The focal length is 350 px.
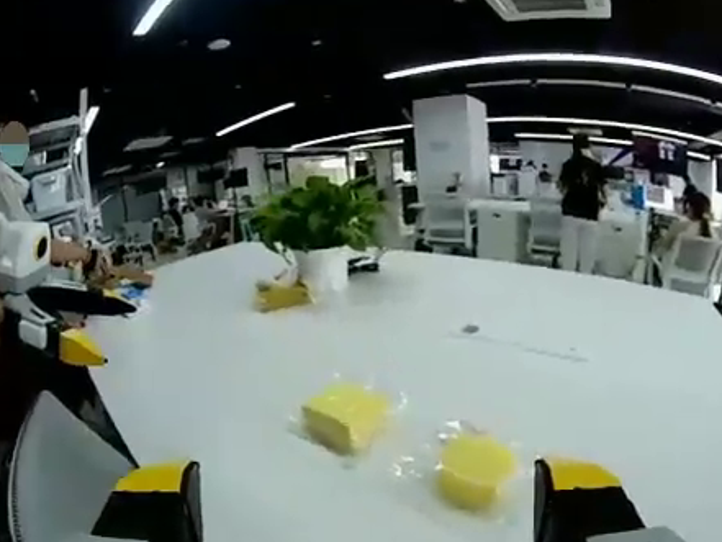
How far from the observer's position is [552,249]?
289.7cm

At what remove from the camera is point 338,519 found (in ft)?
0.902

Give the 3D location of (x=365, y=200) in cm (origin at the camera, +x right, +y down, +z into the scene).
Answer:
(1.3, -19.3, 93.1)

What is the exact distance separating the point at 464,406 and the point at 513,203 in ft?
11.092

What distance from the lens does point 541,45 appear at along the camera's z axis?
2974mm

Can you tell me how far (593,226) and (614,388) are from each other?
2585mm

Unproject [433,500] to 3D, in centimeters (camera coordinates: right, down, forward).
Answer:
(7.4, 23.1, 28.9)

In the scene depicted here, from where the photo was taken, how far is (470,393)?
463mm

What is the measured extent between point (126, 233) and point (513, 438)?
259.61 inches

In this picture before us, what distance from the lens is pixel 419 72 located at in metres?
4.100

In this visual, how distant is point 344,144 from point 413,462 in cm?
618.9

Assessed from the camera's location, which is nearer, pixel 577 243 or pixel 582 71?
pixel 577 243

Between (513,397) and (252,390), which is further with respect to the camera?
(252,390)

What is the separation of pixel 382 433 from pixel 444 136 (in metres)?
5.638

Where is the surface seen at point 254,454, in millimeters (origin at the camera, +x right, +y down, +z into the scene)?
(-135, 225, 373)

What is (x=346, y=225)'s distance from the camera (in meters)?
0.906

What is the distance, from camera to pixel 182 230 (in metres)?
5.793

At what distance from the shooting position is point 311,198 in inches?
34.52

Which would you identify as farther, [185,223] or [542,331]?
[185,223]

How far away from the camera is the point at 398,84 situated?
5029mm

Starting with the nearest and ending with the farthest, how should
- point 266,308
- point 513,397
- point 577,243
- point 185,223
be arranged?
1. point 513,397
2. point 266,308
3. point 577,243
4. point 185,223

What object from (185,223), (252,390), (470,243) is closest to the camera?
(252,390)

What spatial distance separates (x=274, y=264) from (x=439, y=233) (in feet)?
8.256
